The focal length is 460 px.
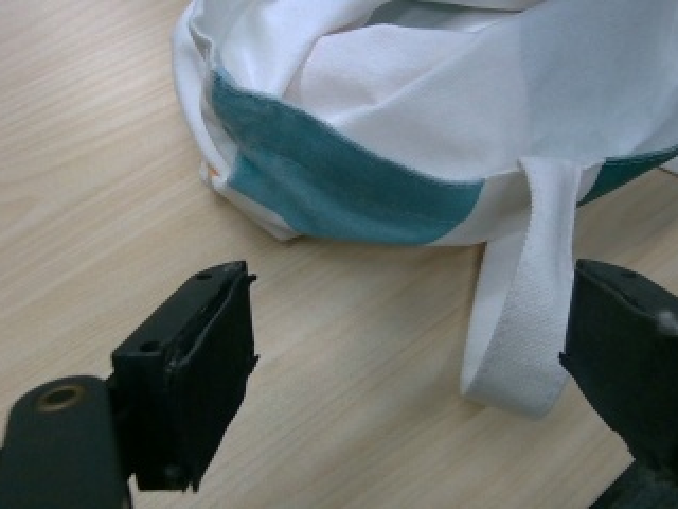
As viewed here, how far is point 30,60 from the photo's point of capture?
10.50 inches

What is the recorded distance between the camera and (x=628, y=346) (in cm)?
7.2

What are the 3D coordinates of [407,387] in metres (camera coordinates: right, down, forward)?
(0.026, 0.049, 0.170)

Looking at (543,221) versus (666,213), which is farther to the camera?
(666,213)

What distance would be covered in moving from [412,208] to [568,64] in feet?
0.290

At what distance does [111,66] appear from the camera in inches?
10.29

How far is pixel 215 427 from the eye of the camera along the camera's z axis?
0.081 metres

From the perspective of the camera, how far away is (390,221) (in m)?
0.158

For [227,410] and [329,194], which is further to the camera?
[329,194]

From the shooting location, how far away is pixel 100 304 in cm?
19.4

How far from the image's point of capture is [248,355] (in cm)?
9.8

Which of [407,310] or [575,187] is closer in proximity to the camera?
[575,187]

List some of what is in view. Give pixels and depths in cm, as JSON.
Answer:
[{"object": "bag", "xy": [435, 109], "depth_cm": 16.1}]

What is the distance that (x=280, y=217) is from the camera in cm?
17.8

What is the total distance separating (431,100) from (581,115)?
66 mm

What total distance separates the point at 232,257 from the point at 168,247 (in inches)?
1.12

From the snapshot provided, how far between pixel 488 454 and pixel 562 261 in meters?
0.076

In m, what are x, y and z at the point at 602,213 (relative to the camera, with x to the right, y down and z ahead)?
(0.120, -0.019, 0.199)
